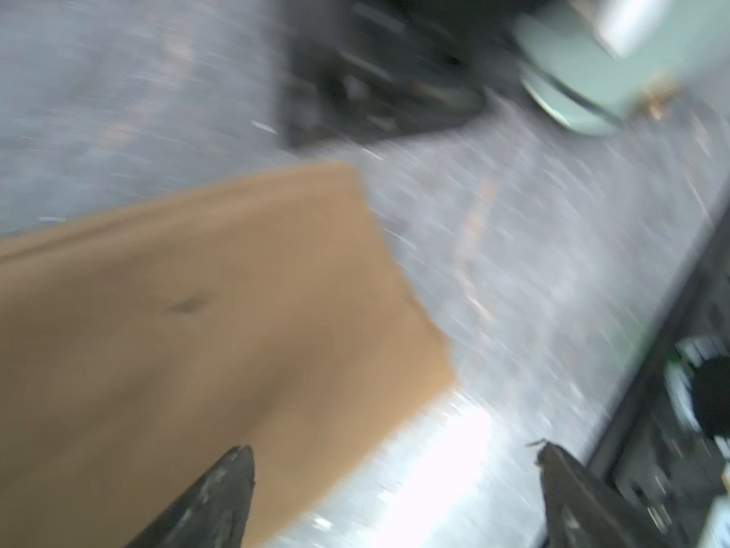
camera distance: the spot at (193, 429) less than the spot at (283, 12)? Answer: yes
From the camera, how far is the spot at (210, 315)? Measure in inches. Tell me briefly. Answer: The camera is 8.7 inches from the spot at (210, 315).
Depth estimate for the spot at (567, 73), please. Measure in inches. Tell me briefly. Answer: The spot at (567, 73) sits about 8.8 inches away.
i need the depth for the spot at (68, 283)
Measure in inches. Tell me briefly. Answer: Somewhere near 8.6 inches.
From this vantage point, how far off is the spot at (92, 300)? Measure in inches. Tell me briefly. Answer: About 8.6 inches from the camera.
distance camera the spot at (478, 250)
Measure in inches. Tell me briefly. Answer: Its depth is about 9.7 inches.
